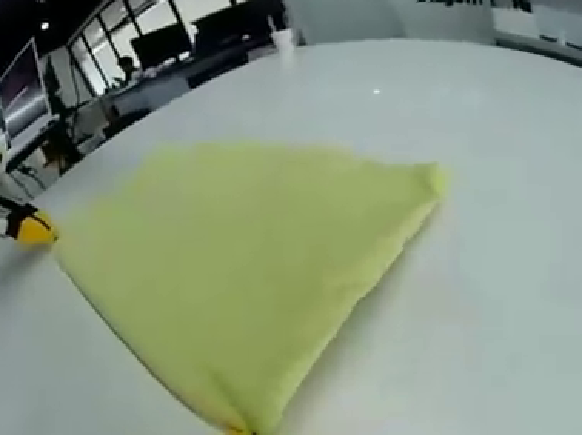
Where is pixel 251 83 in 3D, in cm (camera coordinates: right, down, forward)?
(-7.7, -29.8, 67.0)

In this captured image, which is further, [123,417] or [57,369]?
[57,369]

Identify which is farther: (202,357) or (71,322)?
(71,322)

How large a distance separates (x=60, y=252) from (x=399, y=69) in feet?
1.89

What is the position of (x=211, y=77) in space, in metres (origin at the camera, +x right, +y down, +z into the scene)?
(-0.545, -1.068, 2.223)

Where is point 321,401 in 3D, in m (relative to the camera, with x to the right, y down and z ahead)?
(0.014, 0.072, 0.114)

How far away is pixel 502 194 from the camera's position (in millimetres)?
195

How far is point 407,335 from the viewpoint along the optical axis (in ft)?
0.43

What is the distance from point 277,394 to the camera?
117 mm

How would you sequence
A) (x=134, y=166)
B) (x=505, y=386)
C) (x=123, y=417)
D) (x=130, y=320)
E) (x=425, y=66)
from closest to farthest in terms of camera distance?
(x=505, y=386), (x=123, y=417), (x=130, y=320), (x=134, y=166), (x=425, y=66)

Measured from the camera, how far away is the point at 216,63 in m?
2.21

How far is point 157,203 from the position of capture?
11.55 inches

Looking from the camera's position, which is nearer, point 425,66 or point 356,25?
point 425,66

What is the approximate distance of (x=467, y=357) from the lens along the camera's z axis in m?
0.12

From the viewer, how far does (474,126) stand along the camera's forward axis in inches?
11.23

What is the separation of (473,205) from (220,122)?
0.38 meters

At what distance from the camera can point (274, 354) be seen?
0.13 m

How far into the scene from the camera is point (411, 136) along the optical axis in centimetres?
28.7

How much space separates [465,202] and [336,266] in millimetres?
104

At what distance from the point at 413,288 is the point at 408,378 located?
0.05m

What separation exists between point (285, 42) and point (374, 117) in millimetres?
744

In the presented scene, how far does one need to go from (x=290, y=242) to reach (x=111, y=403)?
0.14 meters

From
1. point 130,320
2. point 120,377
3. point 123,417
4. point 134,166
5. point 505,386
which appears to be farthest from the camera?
point 134,166
